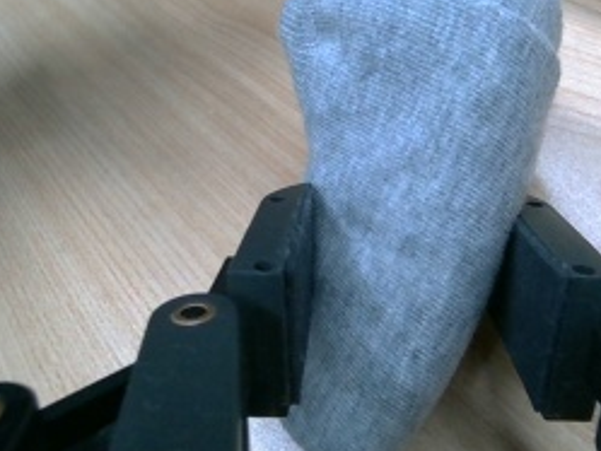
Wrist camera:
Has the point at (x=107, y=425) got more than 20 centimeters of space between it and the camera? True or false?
false
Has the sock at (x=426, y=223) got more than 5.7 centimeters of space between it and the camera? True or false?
true
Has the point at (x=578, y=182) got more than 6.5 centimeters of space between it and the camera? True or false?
true
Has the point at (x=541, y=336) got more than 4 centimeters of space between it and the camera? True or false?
true
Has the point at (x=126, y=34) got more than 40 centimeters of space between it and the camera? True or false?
false
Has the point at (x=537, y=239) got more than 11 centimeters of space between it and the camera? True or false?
false
